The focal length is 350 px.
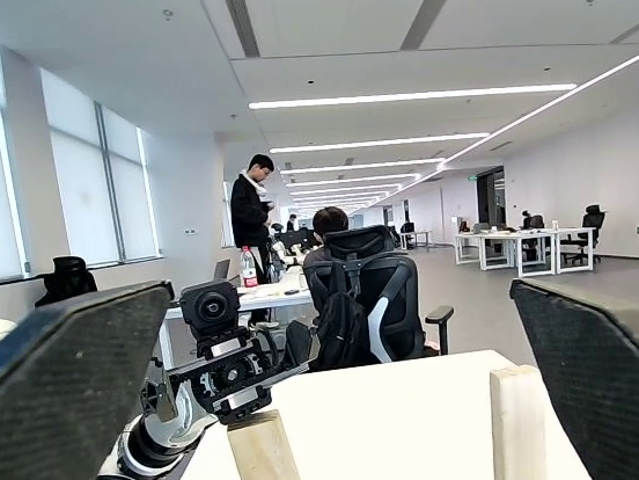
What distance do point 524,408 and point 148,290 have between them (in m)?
0.243

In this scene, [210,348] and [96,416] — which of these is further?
[210,348]

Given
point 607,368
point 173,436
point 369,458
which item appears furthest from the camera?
point 369,458

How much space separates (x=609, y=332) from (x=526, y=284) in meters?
0.030

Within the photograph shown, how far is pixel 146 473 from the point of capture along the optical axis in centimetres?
32.9

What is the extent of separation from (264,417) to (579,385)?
0.263 m

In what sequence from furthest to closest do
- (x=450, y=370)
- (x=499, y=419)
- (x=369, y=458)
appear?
(x=450, y=370) > (x=369, y=458) > (x=499, y=419)

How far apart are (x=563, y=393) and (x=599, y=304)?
0.022m

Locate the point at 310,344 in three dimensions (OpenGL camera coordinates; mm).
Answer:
(-7, -87, -284)

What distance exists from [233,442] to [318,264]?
1137 mm

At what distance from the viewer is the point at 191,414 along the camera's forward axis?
279mm

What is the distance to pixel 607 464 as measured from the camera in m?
0.057

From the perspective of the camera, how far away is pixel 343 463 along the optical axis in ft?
1.748

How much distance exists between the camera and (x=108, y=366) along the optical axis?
69mm

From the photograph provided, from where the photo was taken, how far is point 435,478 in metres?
0.473

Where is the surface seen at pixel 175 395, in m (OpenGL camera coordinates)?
(-0.115, -0.125, -0.277)

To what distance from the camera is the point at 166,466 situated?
0.337 m

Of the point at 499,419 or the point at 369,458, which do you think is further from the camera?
the point at 369,458

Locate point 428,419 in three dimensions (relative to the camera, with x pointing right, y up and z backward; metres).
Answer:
(0.203, -0.332, -0.620)

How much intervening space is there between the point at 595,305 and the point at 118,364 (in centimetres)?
9.4

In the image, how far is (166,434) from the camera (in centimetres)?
30.3

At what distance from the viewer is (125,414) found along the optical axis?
0.074 m

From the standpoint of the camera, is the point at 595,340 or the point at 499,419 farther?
the point at 499,419
